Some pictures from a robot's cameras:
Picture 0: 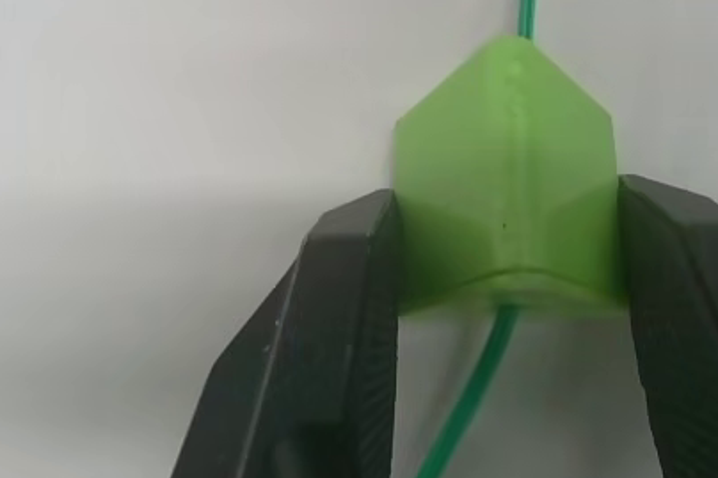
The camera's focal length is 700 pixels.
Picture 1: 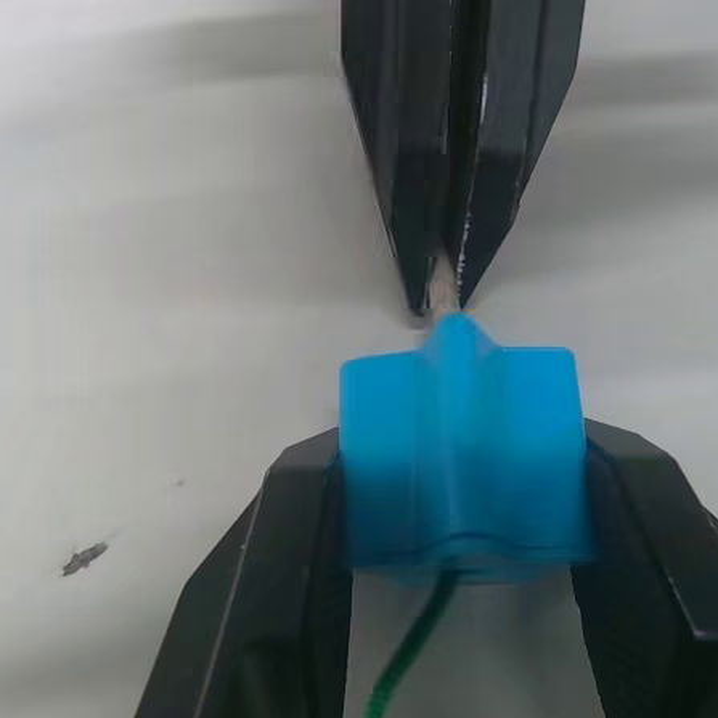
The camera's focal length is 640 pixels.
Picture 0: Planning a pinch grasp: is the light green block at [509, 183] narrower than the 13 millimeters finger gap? no
